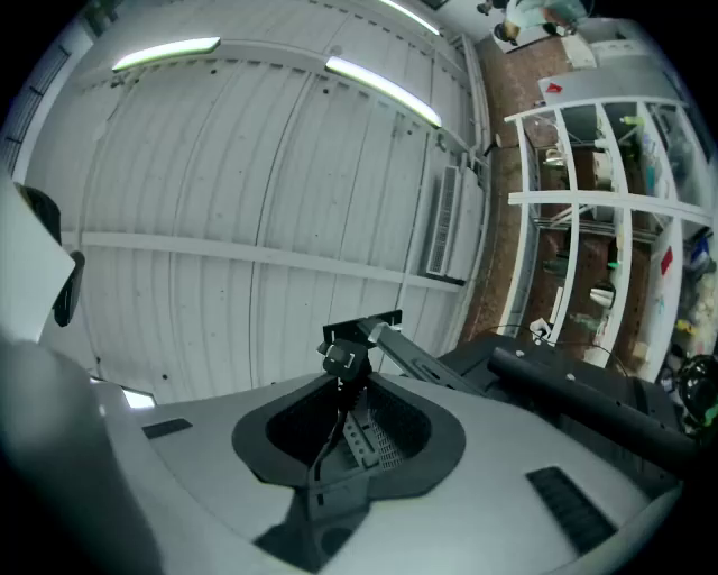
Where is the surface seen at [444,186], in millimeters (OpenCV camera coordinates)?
(1012, -1156, 1632)

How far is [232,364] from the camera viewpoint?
1.330 metres

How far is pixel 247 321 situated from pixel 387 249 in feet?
5.020

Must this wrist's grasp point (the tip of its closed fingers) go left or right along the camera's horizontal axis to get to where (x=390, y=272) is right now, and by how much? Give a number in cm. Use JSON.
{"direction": "right", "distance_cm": 34.4}

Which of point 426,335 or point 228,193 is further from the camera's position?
point 426,335

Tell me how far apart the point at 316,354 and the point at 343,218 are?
4.524 feet

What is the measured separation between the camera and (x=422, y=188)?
174.8cm

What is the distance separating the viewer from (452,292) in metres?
2.289

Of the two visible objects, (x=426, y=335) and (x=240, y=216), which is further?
(x=426, y=335)

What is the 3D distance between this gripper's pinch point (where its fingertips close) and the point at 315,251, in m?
1.464

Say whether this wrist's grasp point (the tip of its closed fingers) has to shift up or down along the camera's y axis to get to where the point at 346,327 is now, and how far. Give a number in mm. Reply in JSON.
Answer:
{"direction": "down", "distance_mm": 57}

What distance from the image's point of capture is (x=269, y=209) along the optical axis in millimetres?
1237

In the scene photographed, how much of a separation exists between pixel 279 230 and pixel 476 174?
8.065 ft

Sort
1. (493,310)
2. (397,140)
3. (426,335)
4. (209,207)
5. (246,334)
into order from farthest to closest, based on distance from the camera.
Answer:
(426,335), (493,310), (397,140), (246,334), (209,207)

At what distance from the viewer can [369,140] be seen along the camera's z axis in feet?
4.612

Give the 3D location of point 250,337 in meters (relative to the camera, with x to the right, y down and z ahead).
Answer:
(-0.950, 0.442, 1.367)

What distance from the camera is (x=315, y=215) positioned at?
1403mm

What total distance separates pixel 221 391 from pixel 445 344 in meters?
2.864

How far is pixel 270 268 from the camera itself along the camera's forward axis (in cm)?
133.3

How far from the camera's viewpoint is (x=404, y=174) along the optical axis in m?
1.643

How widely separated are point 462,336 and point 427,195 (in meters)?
1.931

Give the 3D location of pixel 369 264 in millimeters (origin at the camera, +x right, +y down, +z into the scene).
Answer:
(142, -247, 1714)

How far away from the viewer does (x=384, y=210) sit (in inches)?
64.78

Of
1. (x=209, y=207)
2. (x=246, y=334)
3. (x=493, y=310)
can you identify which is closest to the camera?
(x=209, y=207)

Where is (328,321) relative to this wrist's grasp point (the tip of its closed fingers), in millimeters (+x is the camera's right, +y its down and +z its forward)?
(-267, 275, 1550)

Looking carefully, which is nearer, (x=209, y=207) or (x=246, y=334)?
(x=209, y=207)

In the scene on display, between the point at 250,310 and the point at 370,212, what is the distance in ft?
4.725
